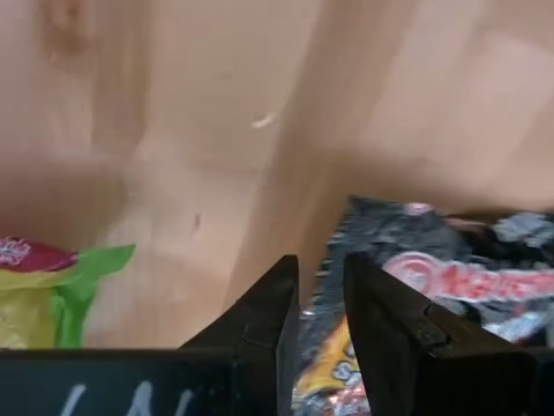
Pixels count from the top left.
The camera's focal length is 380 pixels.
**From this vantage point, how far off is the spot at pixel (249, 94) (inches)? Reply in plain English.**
Measured from the camera, the spot at pixel (249, 94) is 3.9in away.

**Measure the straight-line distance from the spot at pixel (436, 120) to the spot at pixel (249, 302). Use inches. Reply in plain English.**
Measured in 3D, the distance from the spot at pixel (436, 120) to the spot at pixel (249, 302) is 3.6in.

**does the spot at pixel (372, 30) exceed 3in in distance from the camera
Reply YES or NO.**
YES

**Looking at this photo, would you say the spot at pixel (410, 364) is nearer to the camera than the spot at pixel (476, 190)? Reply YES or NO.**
YES

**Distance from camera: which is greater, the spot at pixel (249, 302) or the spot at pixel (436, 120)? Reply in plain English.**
Of the spot at pixel (249, 302) and the spot at pixel (436, 120), the one with the larger depth is the spot at pixel (436, 120).

